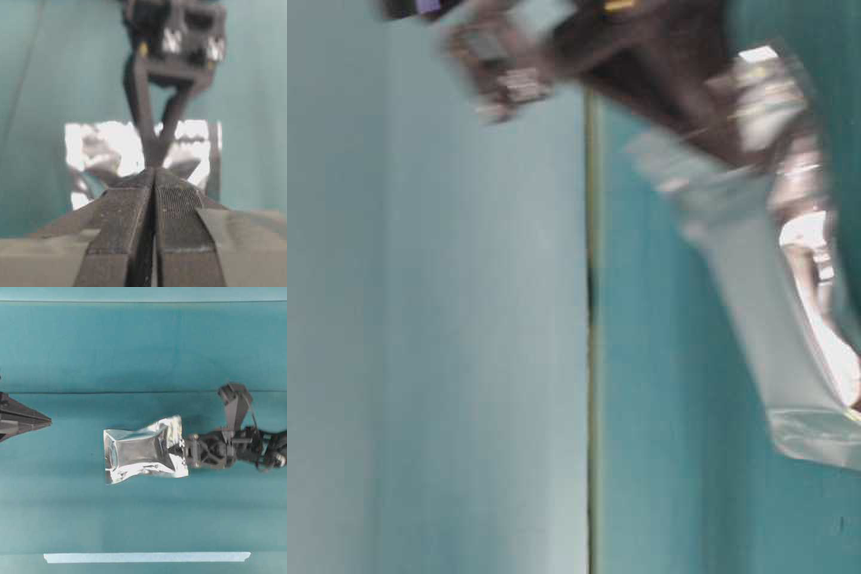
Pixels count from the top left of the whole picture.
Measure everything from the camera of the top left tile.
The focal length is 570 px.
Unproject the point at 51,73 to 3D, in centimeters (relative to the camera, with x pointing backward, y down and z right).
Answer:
(-58.4, -7.2, -9.4)

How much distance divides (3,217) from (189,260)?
38.6cm

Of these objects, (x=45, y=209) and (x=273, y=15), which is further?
(x=273, y=15)

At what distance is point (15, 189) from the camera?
46.7 centimetres

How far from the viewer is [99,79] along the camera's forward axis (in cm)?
57.5

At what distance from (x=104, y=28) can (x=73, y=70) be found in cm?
8.4

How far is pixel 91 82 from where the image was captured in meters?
0.57

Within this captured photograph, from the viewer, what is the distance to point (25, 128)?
1.715 ft

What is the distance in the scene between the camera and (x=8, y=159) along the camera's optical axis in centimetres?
49.3

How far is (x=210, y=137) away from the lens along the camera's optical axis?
50.4 centimetres

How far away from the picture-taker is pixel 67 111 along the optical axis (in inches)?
21.23

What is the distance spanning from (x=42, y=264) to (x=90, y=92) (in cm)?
48.9

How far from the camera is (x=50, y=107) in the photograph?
0.54m

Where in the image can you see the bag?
(104, 149)

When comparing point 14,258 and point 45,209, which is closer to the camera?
point 14,258

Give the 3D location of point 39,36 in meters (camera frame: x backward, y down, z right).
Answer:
(-0.636, -0.119, -0.115)

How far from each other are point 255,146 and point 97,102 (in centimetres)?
15.7
